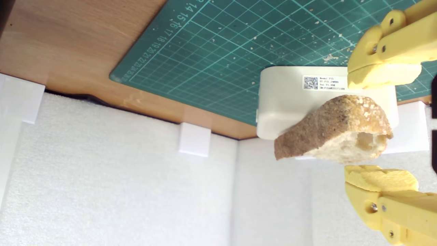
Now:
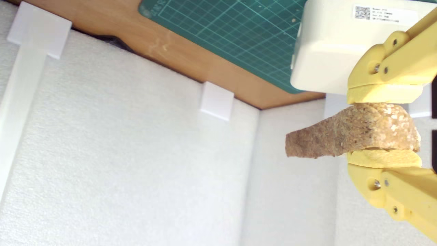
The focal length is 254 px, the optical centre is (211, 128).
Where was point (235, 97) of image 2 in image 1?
[212, 132]
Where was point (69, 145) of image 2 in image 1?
[50, 208]
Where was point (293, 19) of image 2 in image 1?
[253, 82]
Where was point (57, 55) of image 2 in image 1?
[32, 120]
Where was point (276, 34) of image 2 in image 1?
[240, 91]
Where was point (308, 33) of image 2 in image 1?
[264, 103]
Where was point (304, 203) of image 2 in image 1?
[285, 235]
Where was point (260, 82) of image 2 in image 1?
[233, 121]
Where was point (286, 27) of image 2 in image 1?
[248, 87]
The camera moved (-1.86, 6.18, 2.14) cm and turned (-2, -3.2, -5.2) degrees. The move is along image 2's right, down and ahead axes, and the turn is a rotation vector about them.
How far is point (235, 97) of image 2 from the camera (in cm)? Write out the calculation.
In image 1: (212, 132)
Lens distortion: small
Without the rotation = (212, 132) rotated by (2, 3.2, 5.2) degrees = (226, 124)
Parallax in y = 124 - 97 = 27 px
Pixels from centre = 124 - 128 = -4 px
Depth = (focal length × move down - pixels from centre × move ahead) / parallax = (254 × 6.18 - (-4) × 2.14) / 27 = (1569.72 - (-8.56)) / 27 = 1578.28 / 27 = 58.5 cm
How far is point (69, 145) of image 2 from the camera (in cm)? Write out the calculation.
In image 1: (50, 208)
Lens distortion: small
Without the rotation = (50, 208) rotated by (2, 3.2, 5.2) degrees = (65, 182)
Parallax in y = 182 - 145 = 37 px
Pixels from centre = 182 - 128 = 54 px
Depth = (focal length × move down - pixels from centre × move ahead) / parallax = (254 × 6.18 - 54 × 2.14) / 37 = (1569.72 - 115.56) / 37 = 1454.16 / 37 = 39.3 cm
